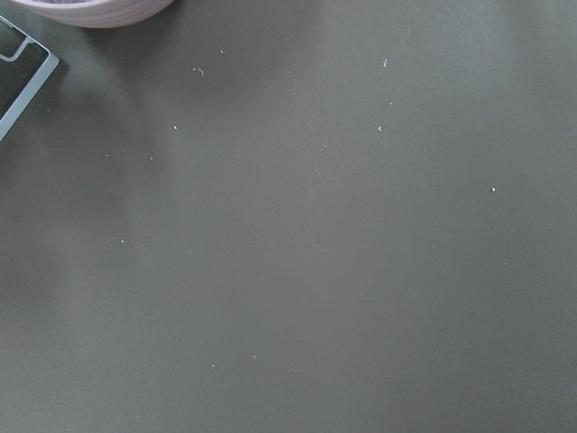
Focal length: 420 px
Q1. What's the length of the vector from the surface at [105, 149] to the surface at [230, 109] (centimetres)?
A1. around 11.5 centimetres

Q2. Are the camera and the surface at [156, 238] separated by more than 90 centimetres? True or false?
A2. false

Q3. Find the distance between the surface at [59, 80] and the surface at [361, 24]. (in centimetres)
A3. around 27.2 centimetres

